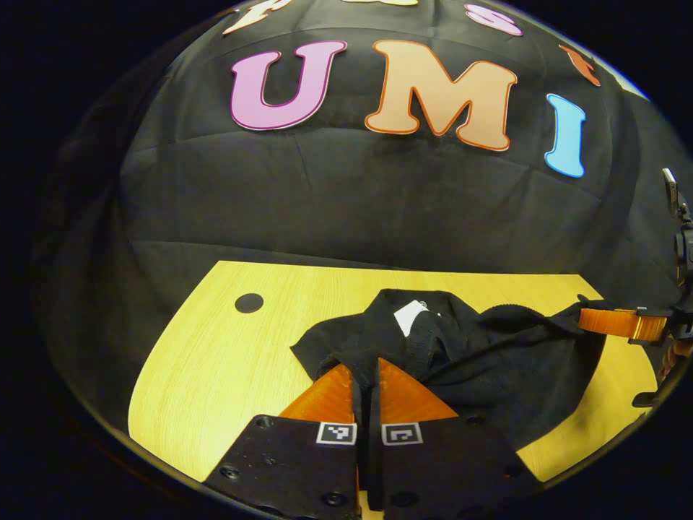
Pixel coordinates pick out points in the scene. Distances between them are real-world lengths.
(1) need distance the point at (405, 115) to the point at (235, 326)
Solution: Around 53 cm.
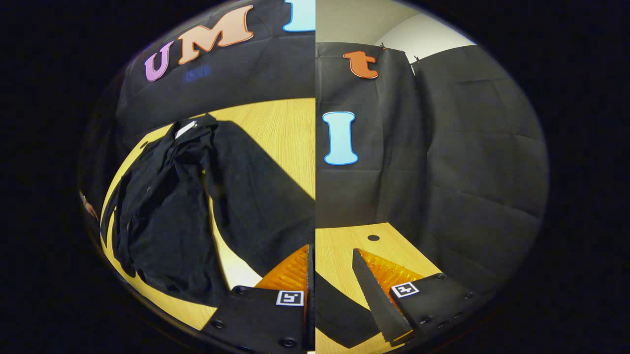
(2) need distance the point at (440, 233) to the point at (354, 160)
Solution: Around 69 cm.
